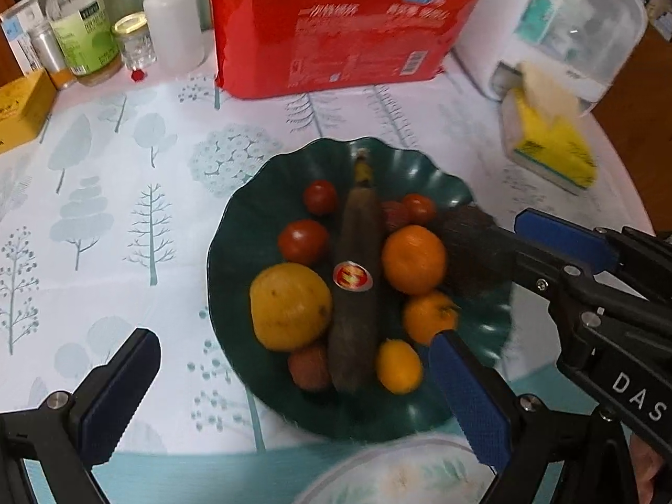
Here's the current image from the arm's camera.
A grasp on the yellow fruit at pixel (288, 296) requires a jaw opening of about 5 centimeters.
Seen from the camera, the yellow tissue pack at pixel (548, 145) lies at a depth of 27 centimeters.
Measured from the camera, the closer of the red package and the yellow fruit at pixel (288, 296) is the yellow fruit.
